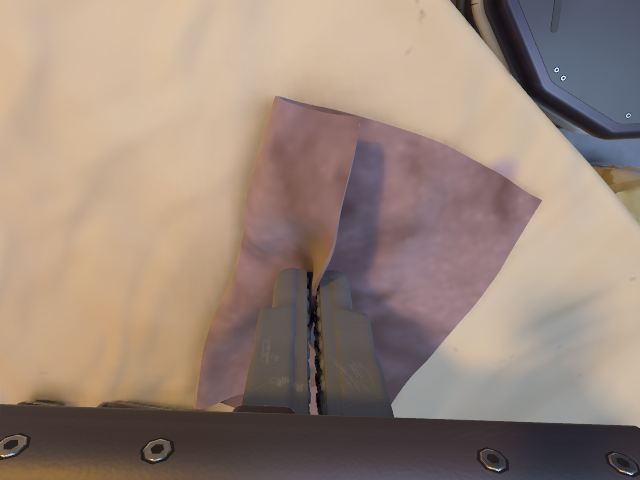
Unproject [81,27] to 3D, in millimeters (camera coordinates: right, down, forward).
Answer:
(-78, -69, 144)

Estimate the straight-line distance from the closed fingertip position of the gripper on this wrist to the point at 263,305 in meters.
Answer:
0.021

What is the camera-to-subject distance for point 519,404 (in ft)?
0.681

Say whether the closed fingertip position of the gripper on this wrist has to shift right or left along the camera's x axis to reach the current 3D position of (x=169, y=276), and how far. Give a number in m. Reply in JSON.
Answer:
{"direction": "left", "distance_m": 0.057}

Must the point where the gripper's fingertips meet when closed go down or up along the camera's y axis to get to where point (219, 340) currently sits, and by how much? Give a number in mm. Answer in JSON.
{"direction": "down", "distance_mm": 20}

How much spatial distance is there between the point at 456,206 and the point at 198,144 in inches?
3.89

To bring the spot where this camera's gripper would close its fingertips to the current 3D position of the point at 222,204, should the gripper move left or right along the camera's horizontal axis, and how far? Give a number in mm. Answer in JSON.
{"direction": "left", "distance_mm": 34}

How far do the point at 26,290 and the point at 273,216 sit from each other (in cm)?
11.1

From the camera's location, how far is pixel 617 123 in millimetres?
638

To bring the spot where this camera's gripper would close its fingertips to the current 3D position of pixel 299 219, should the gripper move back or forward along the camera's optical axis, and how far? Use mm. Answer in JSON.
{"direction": "back", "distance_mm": 22}

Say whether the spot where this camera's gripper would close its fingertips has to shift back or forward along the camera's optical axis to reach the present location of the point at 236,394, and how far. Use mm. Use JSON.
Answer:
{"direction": "forward", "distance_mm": 31}

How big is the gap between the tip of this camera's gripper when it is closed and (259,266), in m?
0.022

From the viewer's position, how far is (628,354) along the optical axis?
19.9 cm

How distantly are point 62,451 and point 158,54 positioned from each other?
12.6 cm

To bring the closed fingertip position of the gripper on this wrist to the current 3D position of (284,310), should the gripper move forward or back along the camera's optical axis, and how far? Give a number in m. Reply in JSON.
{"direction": "back", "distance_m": 0.034}

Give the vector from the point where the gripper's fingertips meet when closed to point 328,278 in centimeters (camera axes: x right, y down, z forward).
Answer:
(0.6, -0.6, -1.0)

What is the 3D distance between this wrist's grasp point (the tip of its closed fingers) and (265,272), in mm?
19

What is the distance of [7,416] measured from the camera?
0.226 feet

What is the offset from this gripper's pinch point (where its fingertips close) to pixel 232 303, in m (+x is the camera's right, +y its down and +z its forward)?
(-0.030, 0.004, 0.005)

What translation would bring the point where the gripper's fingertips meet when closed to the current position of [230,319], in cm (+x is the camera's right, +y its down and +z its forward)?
(-3.1, 1.1, 0.8)
